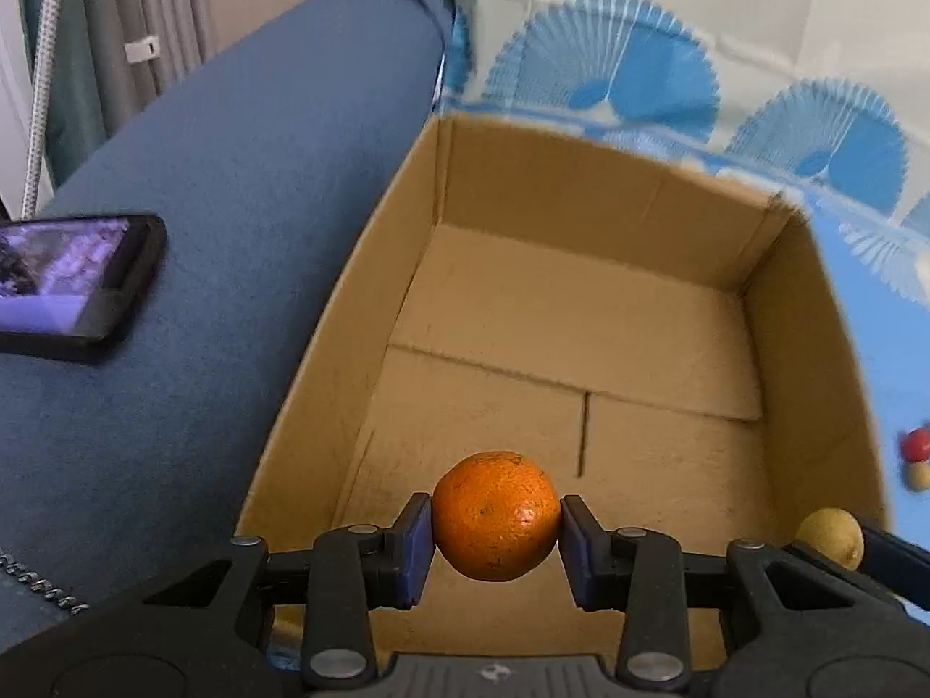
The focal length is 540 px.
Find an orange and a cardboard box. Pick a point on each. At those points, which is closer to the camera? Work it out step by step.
Orange: pixel (497, 505), depth ≈ 12.7 cm
Cardboard box: pixel (629, 322), depth ≈ 38.8 cm
Compare the depths: 12.7 < 38.8
Answer: orange
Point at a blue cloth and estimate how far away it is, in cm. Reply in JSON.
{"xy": [106, 472], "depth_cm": 16.4}
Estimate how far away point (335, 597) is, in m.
0.08
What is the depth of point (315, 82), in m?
0.33
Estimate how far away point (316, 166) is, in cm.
30.1
